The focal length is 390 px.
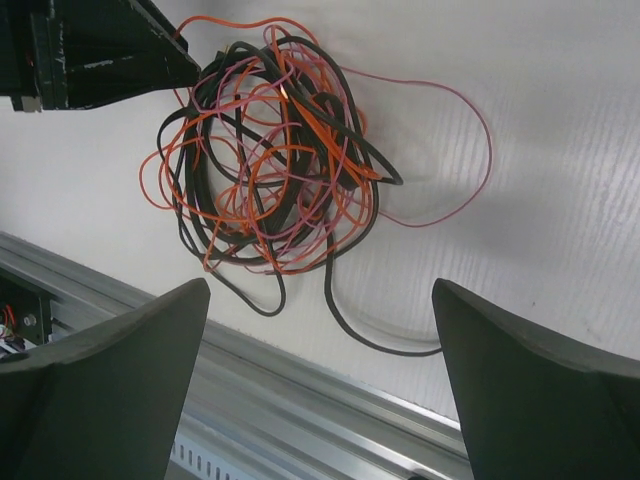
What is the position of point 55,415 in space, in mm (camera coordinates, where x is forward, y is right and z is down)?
(66, -45, 29)

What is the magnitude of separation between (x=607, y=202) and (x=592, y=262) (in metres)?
0.030

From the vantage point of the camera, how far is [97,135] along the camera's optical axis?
1.117 feet

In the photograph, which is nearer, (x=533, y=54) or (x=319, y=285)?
(x=533, y=54)

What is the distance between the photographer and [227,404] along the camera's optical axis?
0.332 meters

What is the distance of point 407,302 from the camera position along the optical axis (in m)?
0.237

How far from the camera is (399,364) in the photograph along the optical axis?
24.9cm

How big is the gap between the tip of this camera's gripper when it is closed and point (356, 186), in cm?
8.5

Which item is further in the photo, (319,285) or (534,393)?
(319,285)

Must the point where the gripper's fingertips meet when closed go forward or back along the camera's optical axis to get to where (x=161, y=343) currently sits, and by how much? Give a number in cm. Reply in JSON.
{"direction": "back", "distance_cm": 4.2}

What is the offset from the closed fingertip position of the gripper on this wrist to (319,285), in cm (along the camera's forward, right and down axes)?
(11.5, 0.0, 1.0)

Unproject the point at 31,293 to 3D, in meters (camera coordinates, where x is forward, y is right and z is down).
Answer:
(0.425, -0.319, 0.053)

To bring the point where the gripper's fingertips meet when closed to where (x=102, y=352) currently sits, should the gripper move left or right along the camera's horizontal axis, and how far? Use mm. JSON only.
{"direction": "left", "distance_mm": 44}

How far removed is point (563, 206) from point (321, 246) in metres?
0.137

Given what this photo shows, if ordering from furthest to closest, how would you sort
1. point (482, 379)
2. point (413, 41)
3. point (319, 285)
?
1. point (319, 285)
2. point (413, 41)
3. point (482, 379)

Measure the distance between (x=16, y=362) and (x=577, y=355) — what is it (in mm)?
107

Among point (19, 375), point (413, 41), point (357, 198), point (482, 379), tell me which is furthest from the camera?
point (357, 198)

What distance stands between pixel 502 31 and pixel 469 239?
4.09 inches

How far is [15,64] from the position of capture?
0.521ft

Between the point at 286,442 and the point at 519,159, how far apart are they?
0.263m

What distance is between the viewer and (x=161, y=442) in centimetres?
10.8

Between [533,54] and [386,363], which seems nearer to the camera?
[533,54]

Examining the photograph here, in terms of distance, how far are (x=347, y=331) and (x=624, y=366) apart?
0.188 m

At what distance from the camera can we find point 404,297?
0.238 meters

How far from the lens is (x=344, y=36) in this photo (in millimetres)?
222

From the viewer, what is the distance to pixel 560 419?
2.76 inches

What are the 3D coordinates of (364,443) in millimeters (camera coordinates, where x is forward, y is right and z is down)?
(274, 31, 140)
